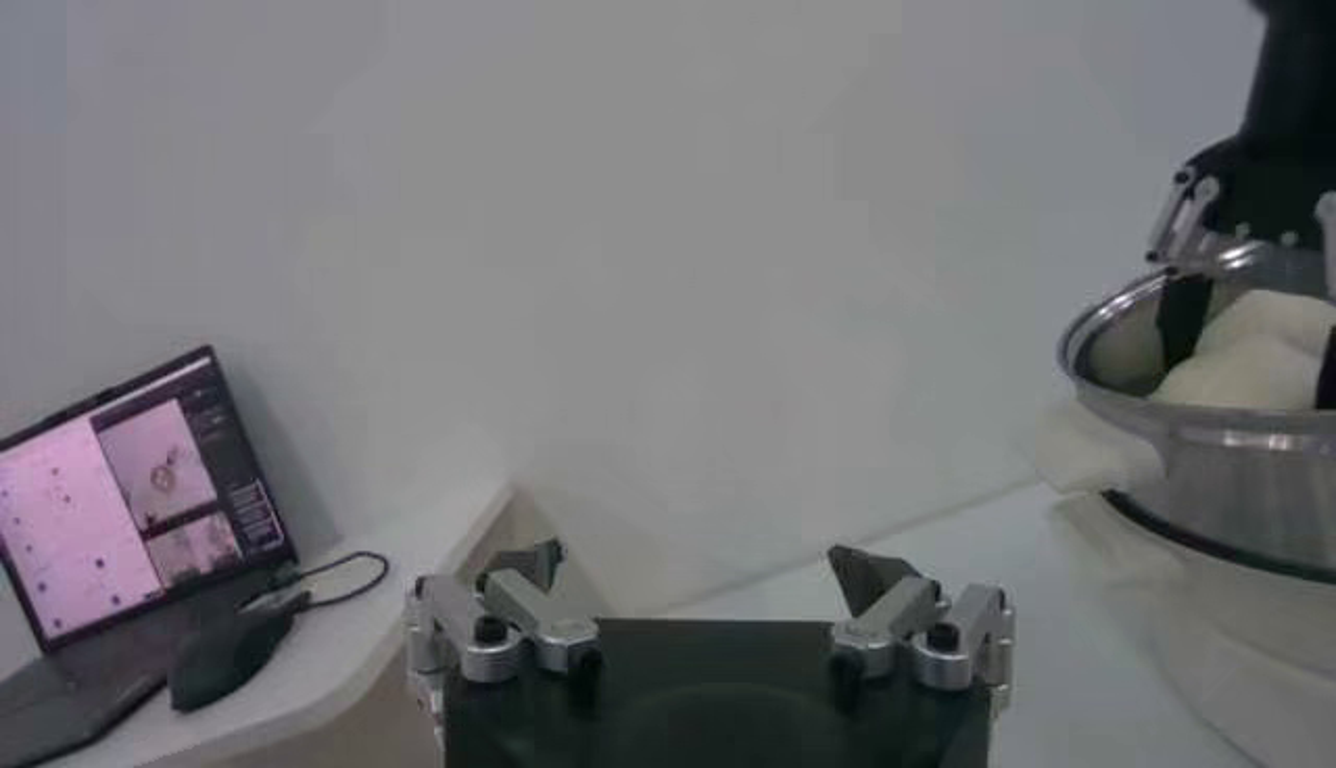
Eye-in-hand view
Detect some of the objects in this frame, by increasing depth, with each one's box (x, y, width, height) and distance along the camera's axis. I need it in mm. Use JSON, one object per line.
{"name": "silver metal steamer pot", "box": [1058, 242, 278, 340], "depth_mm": 280}
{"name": "black computer mouse", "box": [169, 593, 142, 119], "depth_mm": 488}
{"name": "black laptop", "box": [0, 349, 296, 419], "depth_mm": 750}

